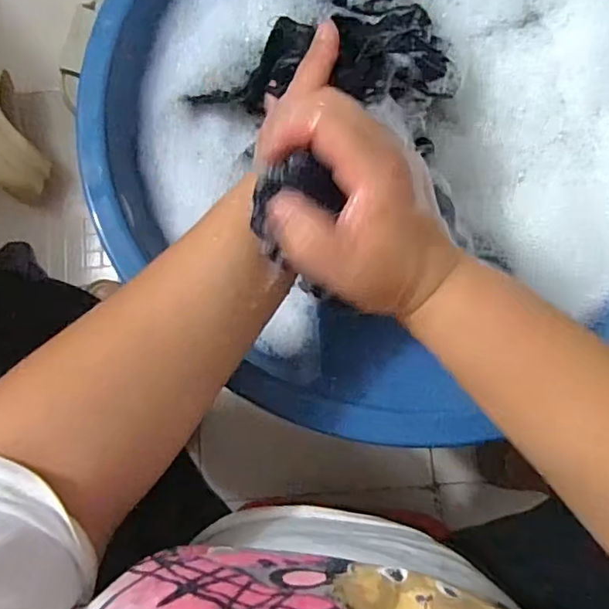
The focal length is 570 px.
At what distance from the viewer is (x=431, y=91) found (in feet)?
1.367

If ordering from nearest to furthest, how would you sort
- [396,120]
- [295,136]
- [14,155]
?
[295,136] < [396,120] < [14,155]

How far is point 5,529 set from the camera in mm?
237

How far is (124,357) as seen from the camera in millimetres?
272

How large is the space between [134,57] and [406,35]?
0.704 ft

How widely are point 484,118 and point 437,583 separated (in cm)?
36.2

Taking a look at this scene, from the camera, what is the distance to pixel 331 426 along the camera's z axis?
0.400m

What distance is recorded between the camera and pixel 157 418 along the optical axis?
11.20 inches

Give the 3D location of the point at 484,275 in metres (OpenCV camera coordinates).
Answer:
(0.087, -0.016, 0.280)

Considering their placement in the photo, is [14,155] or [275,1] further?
[14,155]

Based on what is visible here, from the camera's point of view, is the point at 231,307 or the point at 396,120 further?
the point at 396,120

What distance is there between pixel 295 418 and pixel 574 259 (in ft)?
0.823

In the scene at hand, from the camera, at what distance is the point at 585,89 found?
458 mm

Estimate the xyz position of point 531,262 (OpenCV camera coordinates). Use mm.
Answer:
(177, -35, 451)

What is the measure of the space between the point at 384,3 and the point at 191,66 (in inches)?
6.61

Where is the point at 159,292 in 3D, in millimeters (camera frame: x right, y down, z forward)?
(-73, -7, 284)

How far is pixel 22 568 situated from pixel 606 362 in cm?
26.9

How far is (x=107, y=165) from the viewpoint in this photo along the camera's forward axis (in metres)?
0.411

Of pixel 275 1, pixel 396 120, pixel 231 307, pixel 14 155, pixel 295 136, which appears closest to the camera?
pixel 295 136

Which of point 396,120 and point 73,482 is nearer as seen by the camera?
point 73,482

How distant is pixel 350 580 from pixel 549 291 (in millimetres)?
300

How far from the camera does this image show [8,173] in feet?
2.287

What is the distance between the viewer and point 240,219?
0.309m
